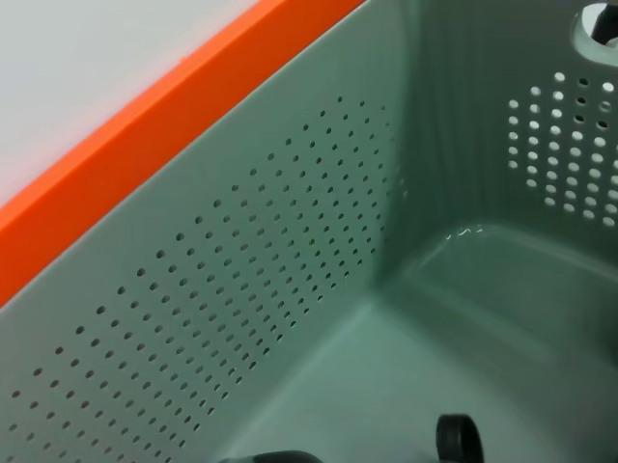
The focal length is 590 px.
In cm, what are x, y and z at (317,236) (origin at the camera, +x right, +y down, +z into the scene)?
(0.7, 0.1, 28.7)

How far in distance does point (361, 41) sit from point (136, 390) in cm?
17.4

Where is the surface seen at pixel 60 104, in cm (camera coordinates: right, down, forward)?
(-7.5, -4.1, 18.4)

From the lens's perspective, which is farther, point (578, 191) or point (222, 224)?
point (578, 191)

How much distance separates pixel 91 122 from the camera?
19.3cm

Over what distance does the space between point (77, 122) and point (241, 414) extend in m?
0.187

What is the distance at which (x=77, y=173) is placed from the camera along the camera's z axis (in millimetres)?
190

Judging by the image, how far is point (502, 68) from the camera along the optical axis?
26.1 cm

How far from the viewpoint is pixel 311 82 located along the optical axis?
23.6 cm

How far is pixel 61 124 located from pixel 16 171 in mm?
20

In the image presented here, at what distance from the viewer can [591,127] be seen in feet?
0.847

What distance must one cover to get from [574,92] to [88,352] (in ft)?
0.734

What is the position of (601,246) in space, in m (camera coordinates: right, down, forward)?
(0.154, 0.006, 0.307)

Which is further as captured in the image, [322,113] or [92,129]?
[322,113]

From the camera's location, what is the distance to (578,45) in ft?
0.772

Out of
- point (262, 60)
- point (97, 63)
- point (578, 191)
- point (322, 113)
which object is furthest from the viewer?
point (578, 191)

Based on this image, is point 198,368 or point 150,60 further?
point 198,368

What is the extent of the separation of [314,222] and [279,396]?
0.355 feet

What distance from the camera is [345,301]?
1.089ft

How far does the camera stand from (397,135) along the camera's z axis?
288 millimetres

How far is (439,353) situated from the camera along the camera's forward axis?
0.315 metres

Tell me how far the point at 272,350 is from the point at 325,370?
3.8cm

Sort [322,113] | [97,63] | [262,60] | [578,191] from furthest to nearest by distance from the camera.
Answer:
1. [578,191]
2. [322,113]
3. [262,60]
4. [97,63]
